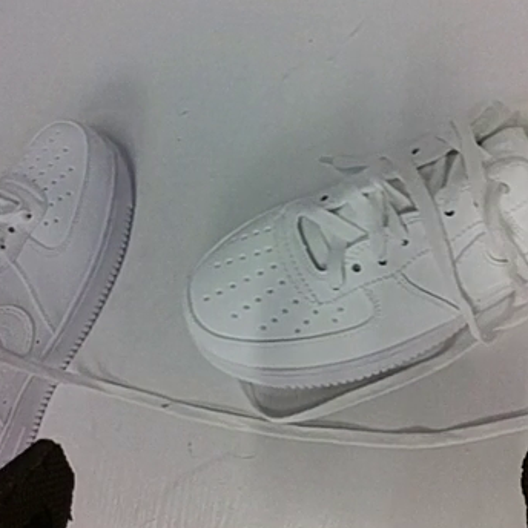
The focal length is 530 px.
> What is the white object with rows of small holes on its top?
It is a white lace-up sneaker.
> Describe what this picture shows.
Two white sneakers with loose laces sit on a pale surface, with dark gripper tips at the bottom left and right edges.
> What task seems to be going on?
Handling or lacing shoes
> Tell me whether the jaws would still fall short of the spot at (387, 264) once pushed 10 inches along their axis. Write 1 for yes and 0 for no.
0
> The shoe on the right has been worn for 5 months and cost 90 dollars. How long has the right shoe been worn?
5 months
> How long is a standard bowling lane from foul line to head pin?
60 feet, about 18.3 metres
